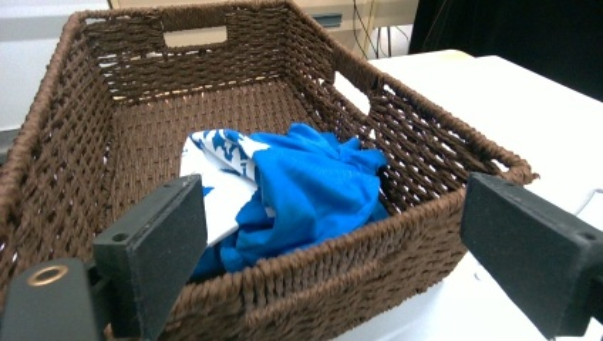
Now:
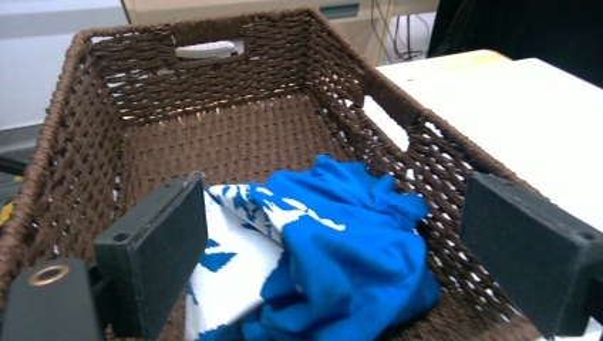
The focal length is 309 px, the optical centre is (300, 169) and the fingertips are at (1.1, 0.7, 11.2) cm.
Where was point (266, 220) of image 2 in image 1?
[242, 158]
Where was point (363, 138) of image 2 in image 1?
[334, 110]
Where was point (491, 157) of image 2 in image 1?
[432, 103]
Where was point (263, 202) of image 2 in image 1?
[238, 137]
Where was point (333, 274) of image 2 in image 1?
[299, 198]
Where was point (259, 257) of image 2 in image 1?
[235, 192]
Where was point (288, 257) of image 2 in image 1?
[260, 192]
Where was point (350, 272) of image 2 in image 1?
[314, 199]
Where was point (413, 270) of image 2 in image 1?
[368, 200]
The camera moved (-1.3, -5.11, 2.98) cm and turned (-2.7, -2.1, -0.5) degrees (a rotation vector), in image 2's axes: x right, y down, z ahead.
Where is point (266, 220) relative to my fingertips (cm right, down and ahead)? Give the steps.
Same point in image 1: (242, 158)
Lens distortion: small
With the camera's turn undone = (242, 158) rotated by (2.7, 2.1, 0.5) degrees = (254, 143)
Disparity in y = 143 - 220 = -77 px
Pixels from centre = 143 - 169 = -26 px
Depth = (focal length * move down - pixels from centre * move ahead) / disparity = (309 * (-5.11) - (-26) * 2.98) / (-77) = (-1578.99 - (-77.48)) / (-77) = -1501.51 / (-77) = 19.5 cm
Right of the camera = (x - centre x) * depth / focal length = (266 - 300) * 19.5 / 309 = -2.1 cm
Down from the camera = (y - centre y) * depth / focal length = (220 - 169) * 19.5 / 309 = 3.2 cm
Offset = (right, down, depth) - fingertips = (-2.1, 3.2, 19.5) - (1.1, 0.7, 11.2) = (-3.2, 2.5, 8.3) cm
Would closing now pinch that exact spot? no
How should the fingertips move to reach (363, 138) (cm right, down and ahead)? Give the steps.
Same point in image 1: (334, 110)
Lens distortion: small
With the camera's turn undone = (334, 110) rotated by (2.7, 2.1, 0.5) degrees = (347, 95)
Disparity in y = 95 - 138 = -43 px
Pixels from centre = 95 - 169 = -74 px
Depth = (focal length * move down - pixels from centre * move ahead) / disparity = (309 * (-5.11) - (-74) * 2.98) / (-43) = (-1578.99 - (-220.52)) / (-43) = -1358.47 / (-43) = 31.6 cm
Right of the camera = (x - centre x) * depth / focal length = (363 - 300) * 31.6 / 309 = 6.4 cm
Down from the camera = (y - centre y) * depth / focal length = (138 - 169) * 31.6 / 309 = -3.2 cm
Offset = (right, down, depth) - fingertips = (6.4, -3.2, 31.6) - (1.1, 0.7, 11.2) = (5.3, -3.9, 20.4) cm
Would closing now pinch that exact spot? no
